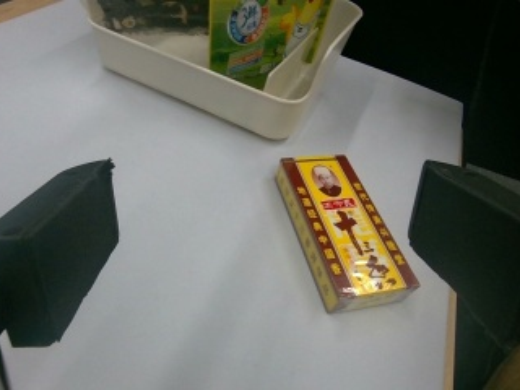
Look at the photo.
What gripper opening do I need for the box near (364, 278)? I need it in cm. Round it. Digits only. 6
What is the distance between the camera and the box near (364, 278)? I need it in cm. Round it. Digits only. 22
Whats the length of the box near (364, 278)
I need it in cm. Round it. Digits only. 12
